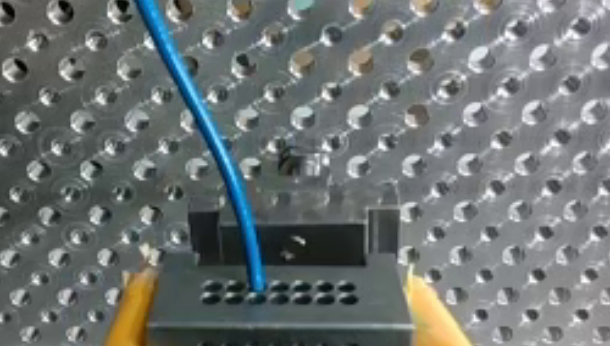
Between point 525,305 and point 455,115, the greater distance from the camera belongs to point 525,305.
Point 511,269 appears at a camera distance of 0.293 meters.
The range from the camera to point 496,110 is 0.261 meters.
The distance from point 496,110 to point 525,305 is 0.089 meters.
The estimated distance from point 455,115 to point 145,213 is 0.123 meters.
In camera coordinates, point 145,213 has a depth of 0.284 meters.
The estimated depth of point 506,171 from the camera is 0.272 meters.
Point 474,140 has a depth from the camera of 0.266 meters.
